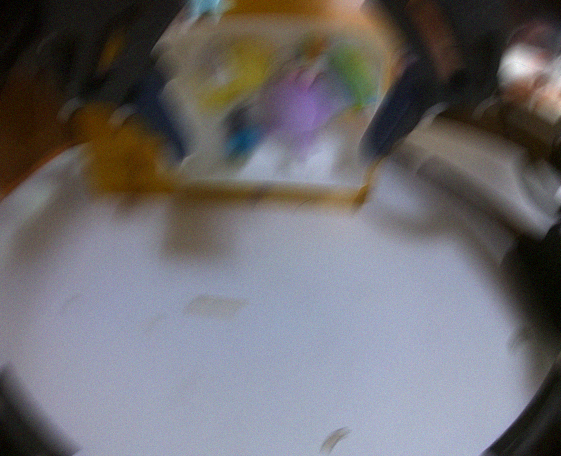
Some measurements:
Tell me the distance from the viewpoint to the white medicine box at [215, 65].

Somewhere near 7.8 inches.

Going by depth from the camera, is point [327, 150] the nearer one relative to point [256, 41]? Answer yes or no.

no

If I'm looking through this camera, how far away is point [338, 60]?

The depth is 8.4 inches.

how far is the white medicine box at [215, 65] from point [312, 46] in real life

5.4 inches

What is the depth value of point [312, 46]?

I'd estimate 8.8 inches.

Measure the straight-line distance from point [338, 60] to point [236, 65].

I'd say 5.1 inches.

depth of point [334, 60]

It's roughly 8.8 inches from the lens.

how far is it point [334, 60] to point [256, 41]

Around 4.4 inches, point to point.

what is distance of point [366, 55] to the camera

Roughly 8.4 inches.

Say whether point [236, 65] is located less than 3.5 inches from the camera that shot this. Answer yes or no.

no

